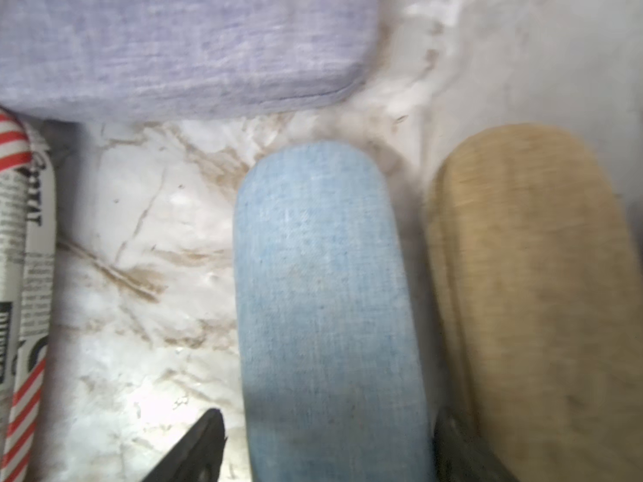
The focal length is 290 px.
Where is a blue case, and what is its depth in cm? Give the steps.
Location: (319, 269)
Edges: (239, 345), (413, 327)
Size in pixels = sqrt((413 - 239)^2 + (345 - 327)^2) = 175 px
Physical size: about 5.4 cm
Depth = focal length * physical size / size in pixels = 290 * 5.4 / 175 = 8.9 cm
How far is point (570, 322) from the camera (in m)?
0.087
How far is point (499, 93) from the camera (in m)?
0.130
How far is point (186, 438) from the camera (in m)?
0.078
